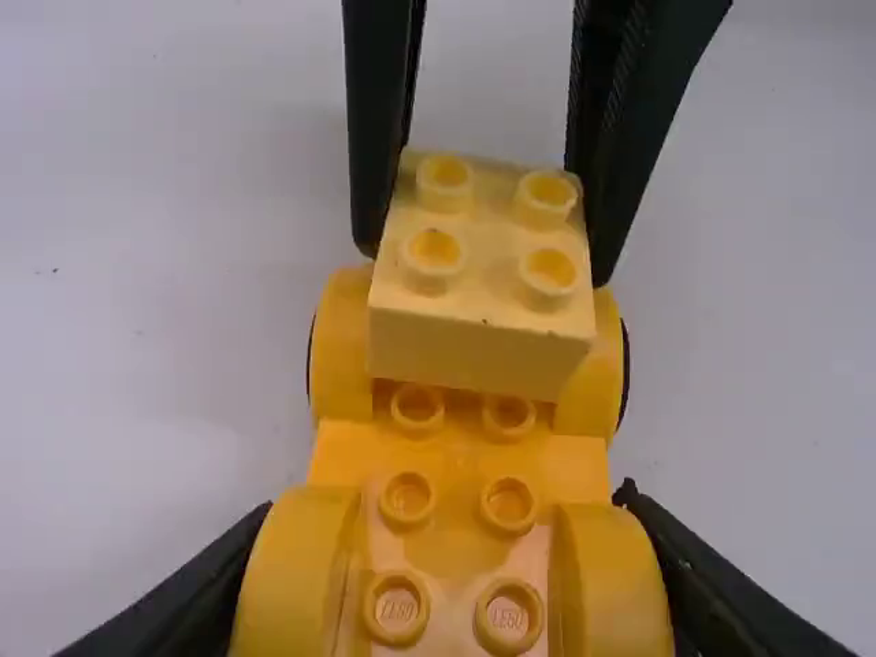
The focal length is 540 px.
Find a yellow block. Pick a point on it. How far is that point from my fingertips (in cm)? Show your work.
Where the fingertips would meet: pixel (452, 527), depth ≈ 9.5 cm
Yellow block: pixel (482, 293), depth ≈ 7.8 cm
Forward = object depth - fingertip depth = 7.8 - 9.5 = -1.7 cm
Right of the fingertips ≈ 0.4 cm
Down from the fingertips ≈ -4.0 cm
Distance = √(forward² + right² + down²) = √((-1.7)² + 0.4² + (-4.0)²) = 4.4 cm
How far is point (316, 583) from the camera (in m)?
0.068
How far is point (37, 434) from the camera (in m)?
0.111
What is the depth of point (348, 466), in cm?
9.0
